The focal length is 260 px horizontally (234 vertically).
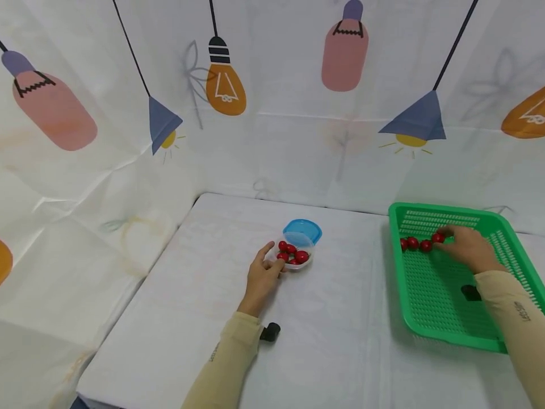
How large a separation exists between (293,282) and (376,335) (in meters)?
0.21

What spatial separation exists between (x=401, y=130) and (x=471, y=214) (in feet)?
0.99

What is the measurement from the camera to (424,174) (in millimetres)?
626

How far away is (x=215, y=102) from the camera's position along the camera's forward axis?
0.61 meters

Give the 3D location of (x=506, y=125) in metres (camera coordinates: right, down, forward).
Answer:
(0.456, -0.171, 0.500)

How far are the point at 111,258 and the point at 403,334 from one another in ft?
2.06

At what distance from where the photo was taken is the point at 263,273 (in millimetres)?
534

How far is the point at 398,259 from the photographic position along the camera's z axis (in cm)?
53.5

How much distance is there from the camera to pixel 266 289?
1.660 feet

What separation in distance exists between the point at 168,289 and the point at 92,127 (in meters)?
0.41

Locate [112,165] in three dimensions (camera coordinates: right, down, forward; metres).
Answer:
(-0.293, -0.078, 0.482)

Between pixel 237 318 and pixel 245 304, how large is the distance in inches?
1.21

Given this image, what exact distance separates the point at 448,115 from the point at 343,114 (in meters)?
0.20

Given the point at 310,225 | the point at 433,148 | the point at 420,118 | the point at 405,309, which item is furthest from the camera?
the point at 310,225

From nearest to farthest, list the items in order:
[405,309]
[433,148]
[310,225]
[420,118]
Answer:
[405,309] → [420,118] → [433,148] → [310,225]

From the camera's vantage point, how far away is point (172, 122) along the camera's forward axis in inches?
23.99

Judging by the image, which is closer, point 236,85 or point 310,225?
point 236,85

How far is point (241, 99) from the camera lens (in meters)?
0.58

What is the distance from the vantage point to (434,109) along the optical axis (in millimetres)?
503

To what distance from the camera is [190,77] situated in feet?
1.89

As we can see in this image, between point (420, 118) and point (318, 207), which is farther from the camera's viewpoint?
point (318, 207)

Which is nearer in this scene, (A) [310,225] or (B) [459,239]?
(B) [459,239]

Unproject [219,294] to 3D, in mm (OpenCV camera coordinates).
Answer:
(-121, 232, 600)
